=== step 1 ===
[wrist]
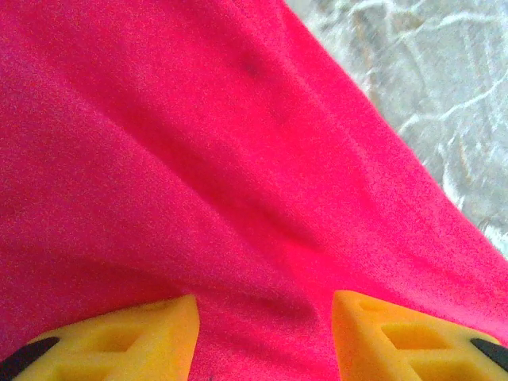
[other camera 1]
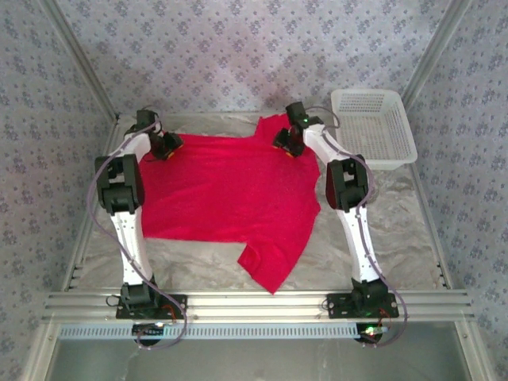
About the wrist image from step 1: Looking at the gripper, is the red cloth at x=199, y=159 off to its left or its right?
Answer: Left
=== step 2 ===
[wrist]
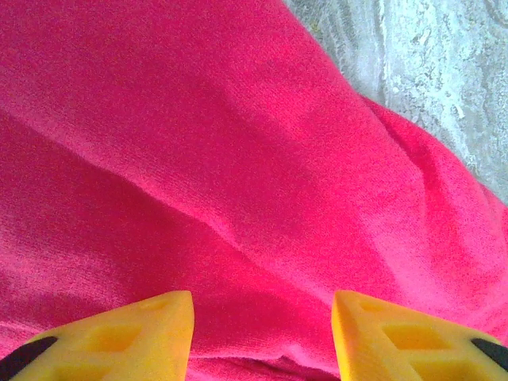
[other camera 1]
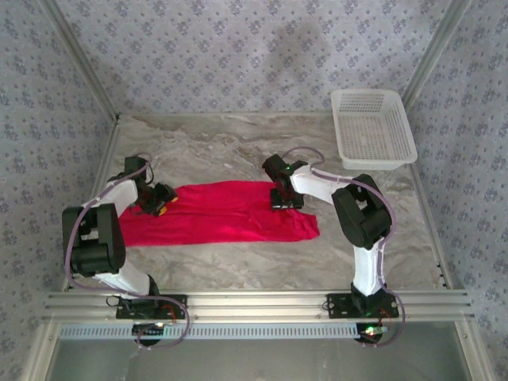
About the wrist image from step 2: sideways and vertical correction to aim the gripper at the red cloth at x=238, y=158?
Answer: 8 millimetres to the left and 36 millimetres up
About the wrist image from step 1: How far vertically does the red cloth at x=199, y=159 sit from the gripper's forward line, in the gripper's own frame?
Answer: 42 millimetres up
